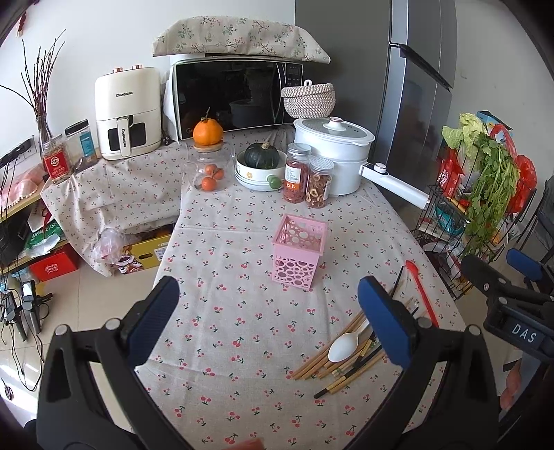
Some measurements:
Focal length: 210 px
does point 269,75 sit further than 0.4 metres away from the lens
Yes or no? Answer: Yes.
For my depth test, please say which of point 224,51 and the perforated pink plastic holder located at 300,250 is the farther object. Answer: Point 224,51.
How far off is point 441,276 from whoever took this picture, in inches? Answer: Approx. 18.6 inches.
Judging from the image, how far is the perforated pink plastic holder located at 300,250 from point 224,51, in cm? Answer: Approx. 57.3 centimetres.
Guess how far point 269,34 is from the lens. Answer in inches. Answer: Approx. 19.0 inches.
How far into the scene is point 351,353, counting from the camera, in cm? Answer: Approx. 24.2 centimetres.
